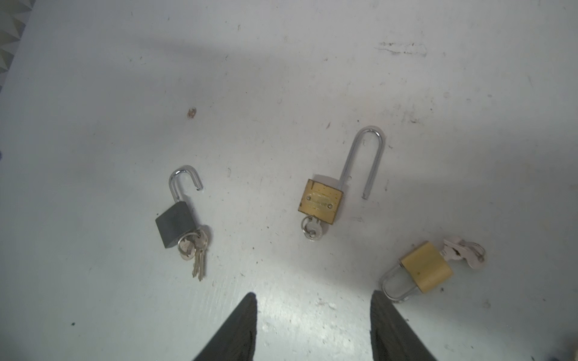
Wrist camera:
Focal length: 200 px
Prompt: What's the z-distance of point (527, 58) from the camera? Roughly is fine.
Response: Approximately 144 mm.

Prompt: What's the z-distance of point (229, 184) from the camera? Roughly is fine.
Response: Approximately 188 mm.

Prompt: What's the z-distance of point (170, 282) from the camera? Roughly is fine.
Response: Approximately 191 mm.

Prompt: What's the z-distance of point (339, 281) from the camera? Roughly is fine.
Response: Approximately 155 mm.

Prompt: What's the z-distance of point (265, 240) from the camera? Roughly is fine.
Response: Approximately 173 mm.

Prompt: What's the z-distance of point (112, 264) from the camera? Roughly is fine.
Response: Approximately 209 mm.

